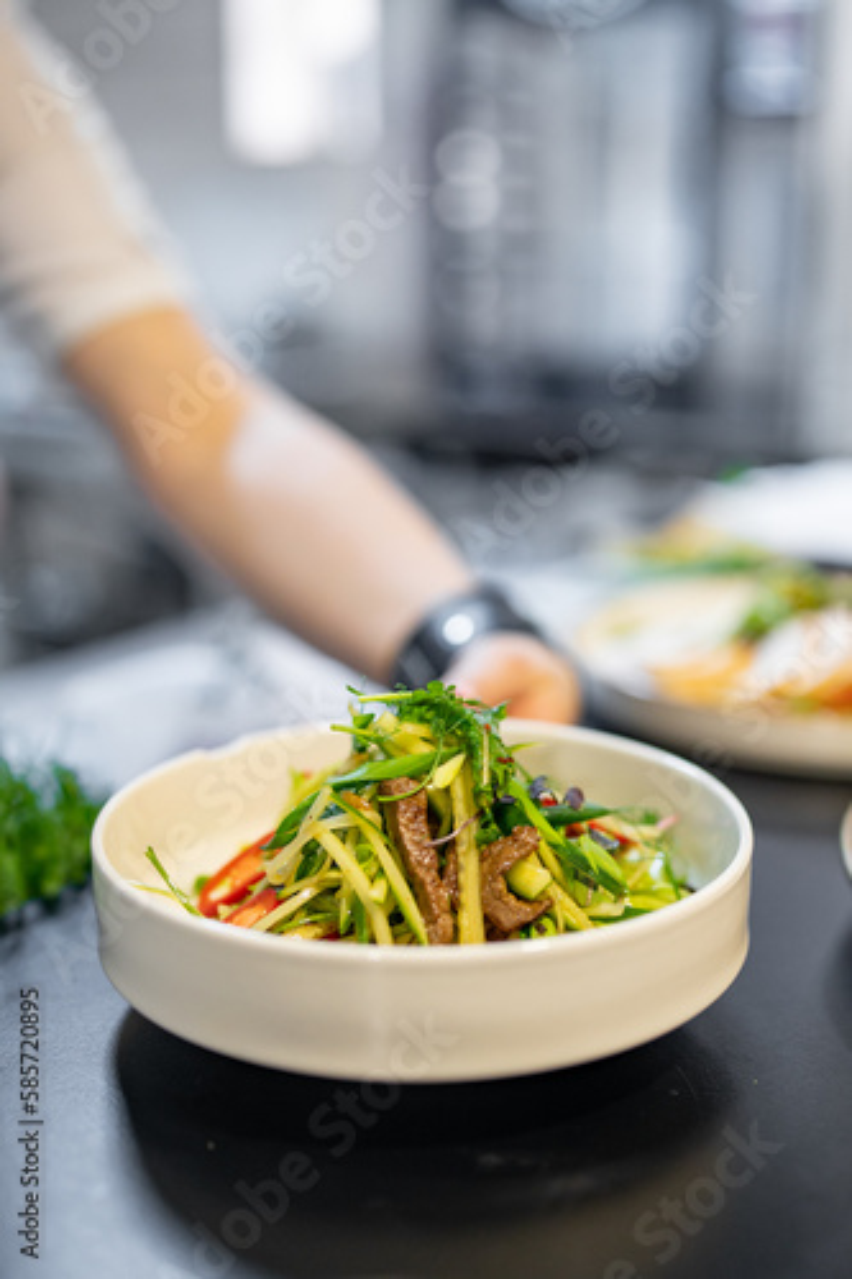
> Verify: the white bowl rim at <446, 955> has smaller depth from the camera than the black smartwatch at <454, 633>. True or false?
True.
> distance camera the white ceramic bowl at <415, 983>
It's roughly 57.5 centimetres from the lens.
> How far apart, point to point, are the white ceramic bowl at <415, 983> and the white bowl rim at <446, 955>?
roughly 1.2 centimetres
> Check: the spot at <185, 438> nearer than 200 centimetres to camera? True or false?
True.
